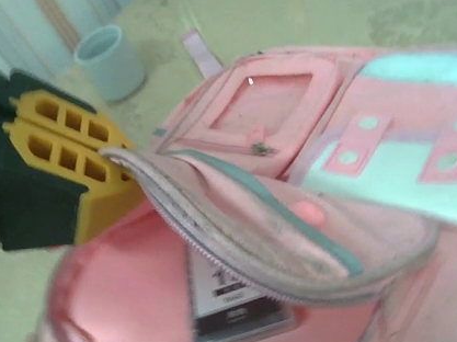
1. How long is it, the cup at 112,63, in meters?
0.100
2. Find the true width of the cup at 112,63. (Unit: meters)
0.070
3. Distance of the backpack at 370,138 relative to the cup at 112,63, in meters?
0.378
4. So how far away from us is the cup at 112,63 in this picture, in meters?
0.561
